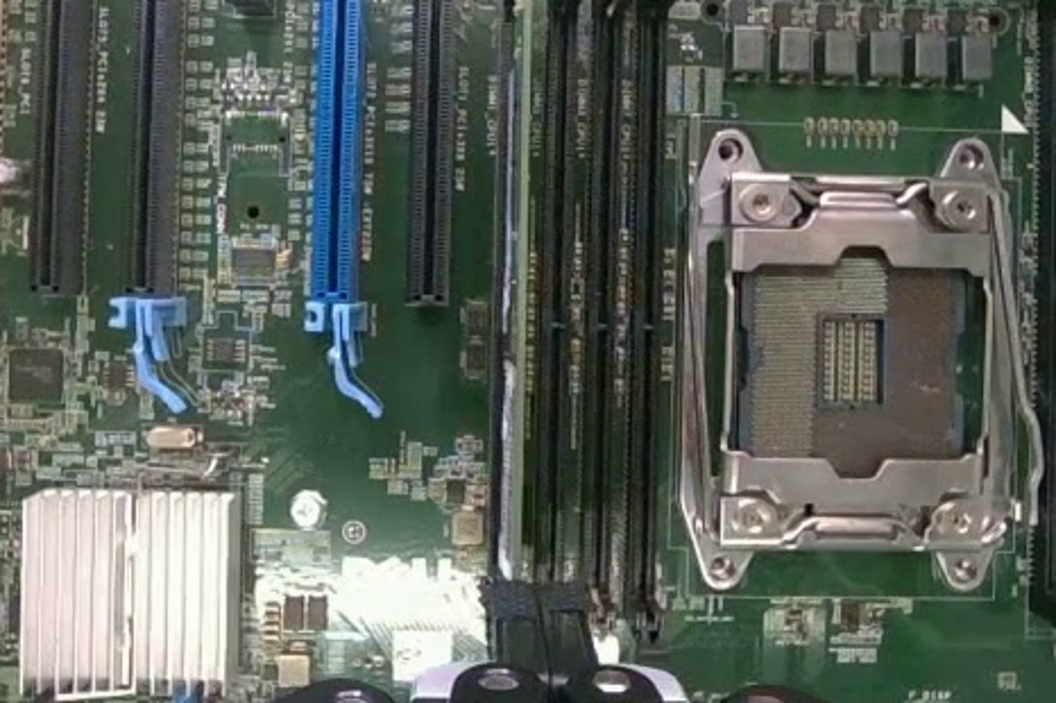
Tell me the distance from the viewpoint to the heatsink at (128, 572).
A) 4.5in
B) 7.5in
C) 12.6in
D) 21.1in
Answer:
B) 7.5in
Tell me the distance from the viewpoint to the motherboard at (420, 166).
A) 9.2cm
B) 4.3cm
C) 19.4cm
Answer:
C) 19.4cm
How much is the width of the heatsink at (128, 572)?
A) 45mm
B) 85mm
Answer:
A) 45mm
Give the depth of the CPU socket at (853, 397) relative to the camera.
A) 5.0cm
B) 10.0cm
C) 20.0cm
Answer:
C) 20.0cm
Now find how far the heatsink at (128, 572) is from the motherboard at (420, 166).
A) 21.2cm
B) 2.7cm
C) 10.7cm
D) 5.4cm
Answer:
C) 10.7cm
